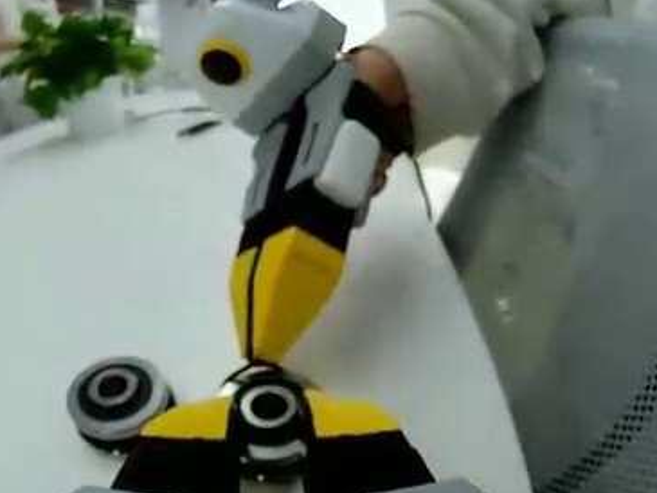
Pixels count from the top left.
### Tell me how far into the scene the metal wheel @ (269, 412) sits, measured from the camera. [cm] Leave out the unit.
11.6

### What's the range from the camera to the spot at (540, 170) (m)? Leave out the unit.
0.235

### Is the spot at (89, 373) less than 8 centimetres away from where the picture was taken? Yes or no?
no

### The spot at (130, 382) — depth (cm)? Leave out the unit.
12.4

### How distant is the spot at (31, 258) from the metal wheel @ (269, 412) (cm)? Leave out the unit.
24.9

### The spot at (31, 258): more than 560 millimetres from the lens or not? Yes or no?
no

